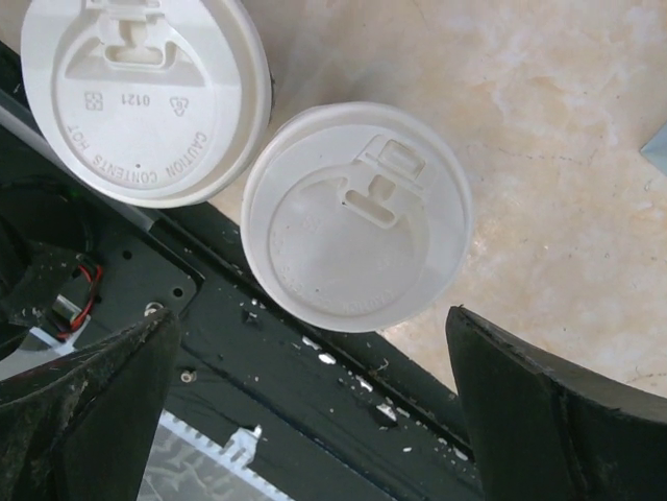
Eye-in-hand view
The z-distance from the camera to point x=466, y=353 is 130 millimeters.
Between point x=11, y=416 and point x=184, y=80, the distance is 119 millimeters.
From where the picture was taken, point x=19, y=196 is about 244 millimeters away.
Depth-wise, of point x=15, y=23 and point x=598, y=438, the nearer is point x=598, y=438.
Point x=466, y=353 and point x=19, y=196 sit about 248 millimeters from each other.
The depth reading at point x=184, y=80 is 152 millimeters.
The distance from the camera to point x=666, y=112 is 257 millimeters.
